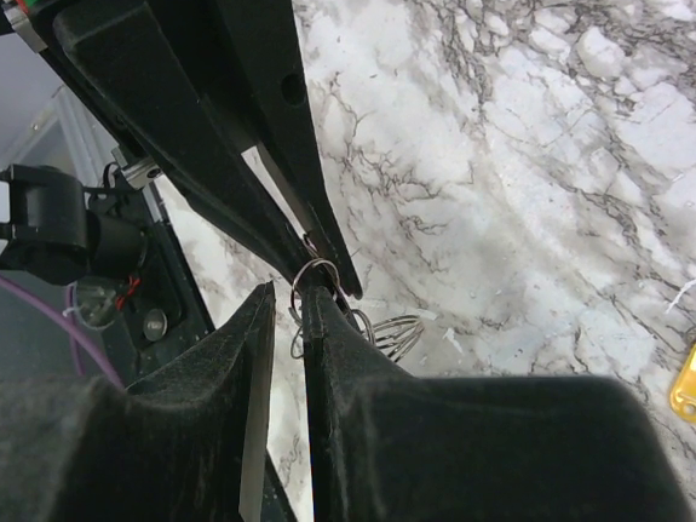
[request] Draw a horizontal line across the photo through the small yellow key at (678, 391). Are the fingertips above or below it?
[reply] above
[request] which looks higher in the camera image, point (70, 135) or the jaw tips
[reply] point (70, 135)
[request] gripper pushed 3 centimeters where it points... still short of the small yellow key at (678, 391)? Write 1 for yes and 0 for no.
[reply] 0
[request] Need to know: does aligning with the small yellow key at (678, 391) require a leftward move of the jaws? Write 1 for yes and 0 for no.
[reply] 0
